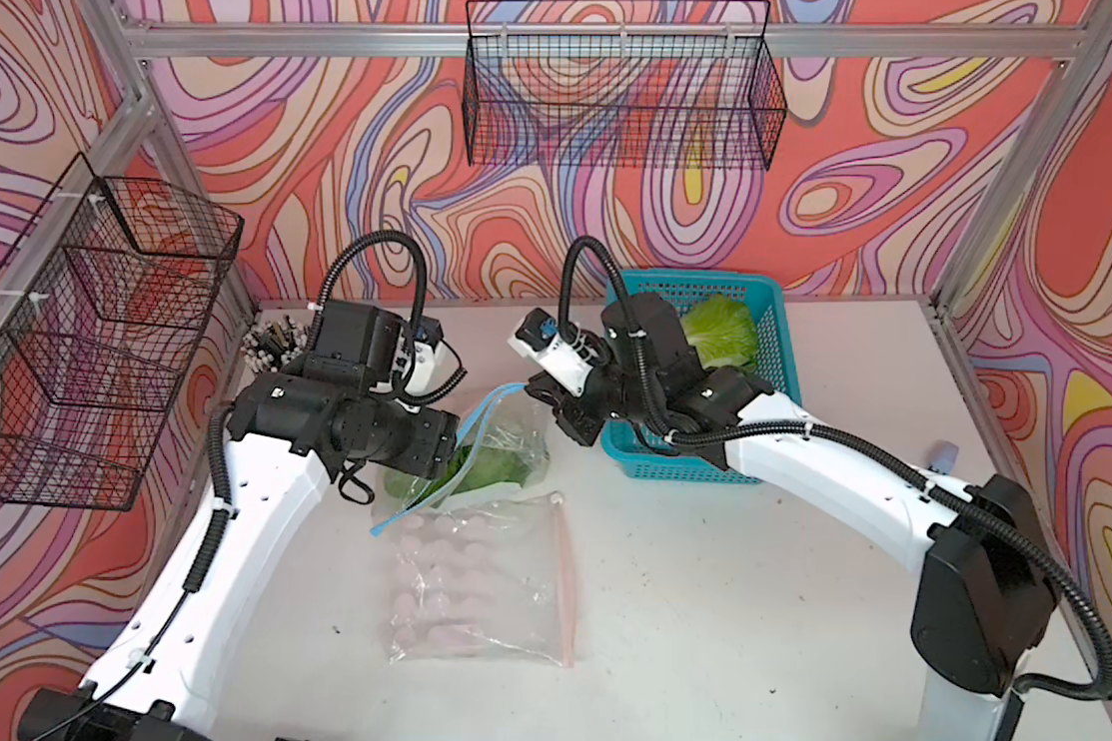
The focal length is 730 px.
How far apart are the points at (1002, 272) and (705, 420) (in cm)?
77.9
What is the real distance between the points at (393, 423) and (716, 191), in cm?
68.8
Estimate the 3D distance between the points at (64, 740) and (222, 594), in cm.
9.9
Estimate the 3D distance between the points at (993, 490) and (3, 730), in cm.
92.5
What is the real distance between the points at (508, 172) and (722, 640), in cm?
70.7
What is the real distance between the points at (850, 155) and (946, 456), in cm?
45.0
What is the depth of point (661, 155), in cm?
107.0
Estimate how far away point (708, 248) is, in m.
1.19
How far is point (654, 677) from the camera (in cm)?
85.4
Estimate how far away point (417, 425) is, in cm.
68.8
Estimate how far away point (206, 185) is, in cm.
106.5
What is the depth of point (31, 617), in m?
0.77
